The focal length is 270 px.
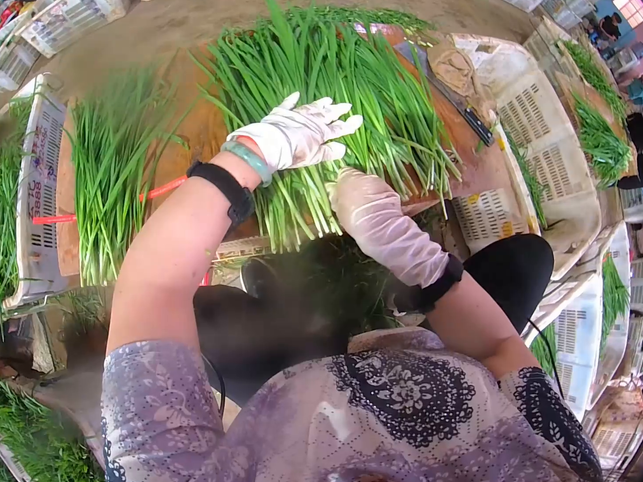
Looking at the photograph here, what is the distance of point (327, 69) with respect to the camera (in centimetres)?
37.8

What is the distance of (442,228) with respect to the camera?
816mm

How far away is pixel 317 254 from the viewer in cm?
70.9

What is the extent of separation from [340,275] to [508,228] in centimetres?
47.3

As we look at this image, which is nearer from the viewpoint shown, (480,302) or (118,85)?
(480,302)

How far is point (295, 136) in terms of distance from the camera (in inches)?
11.61

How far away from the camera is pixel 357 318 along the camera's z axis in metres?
0.727

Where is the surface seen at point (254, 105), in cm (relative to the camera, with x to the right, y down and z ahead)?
(-9.6, -19.8, 35.3)

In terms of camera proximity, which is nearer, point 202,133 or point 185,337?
point 185,337

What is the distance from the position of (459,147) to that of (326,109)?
0.254 metres

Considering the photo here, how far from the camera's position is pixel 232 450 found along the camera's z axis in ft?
0.440

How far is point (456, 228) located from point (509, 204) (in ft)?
0.949

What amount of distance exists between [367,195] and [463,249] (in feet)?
2.289

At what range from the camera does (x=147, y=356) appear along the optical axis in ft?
0.506

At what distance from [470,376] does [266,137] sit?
0.298m

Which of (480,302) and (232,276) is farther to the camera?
(232,276)

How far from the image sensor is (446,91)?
431 millimetres

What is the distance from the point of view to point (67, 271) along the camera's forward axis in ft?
1.042

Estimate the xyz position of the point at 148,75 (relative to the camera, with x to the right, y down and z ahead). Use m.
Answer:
(-0.309, -0.302, 0.349)

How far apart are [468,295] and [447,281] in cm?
3.0

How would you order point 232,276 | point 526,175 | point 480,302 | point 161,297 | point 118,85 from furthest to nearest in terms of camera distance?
point 526,175 → point 232,276 → point 118,85 → point 480,302 → point 161,297

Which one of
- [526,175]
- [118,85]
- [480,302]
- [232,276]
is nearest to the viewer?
[480,302]

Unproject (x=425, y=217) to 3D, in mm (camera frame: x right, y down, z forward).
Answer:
(325, -72, 799)
